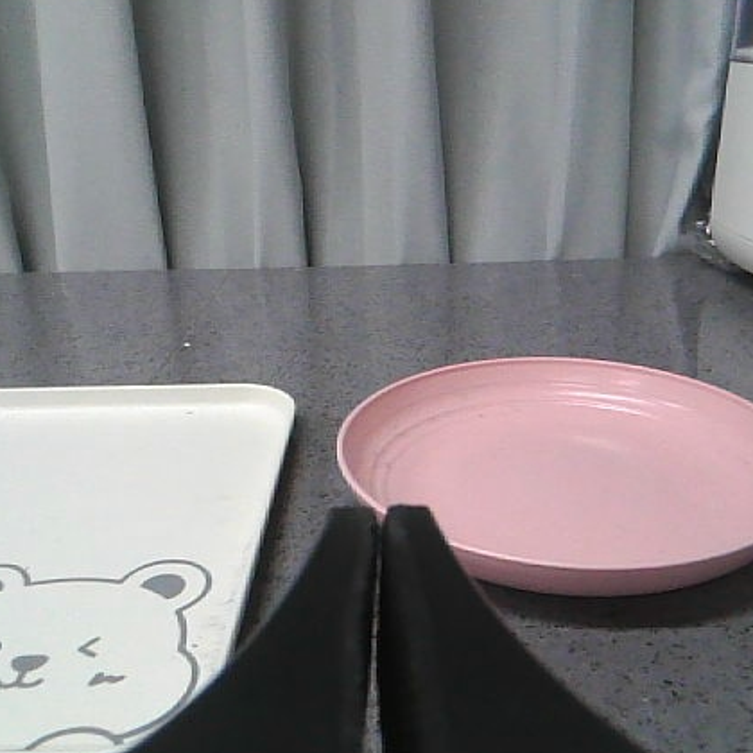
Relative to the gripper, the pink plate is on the right.
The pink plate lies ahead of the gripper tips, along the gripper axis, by 10 inches.
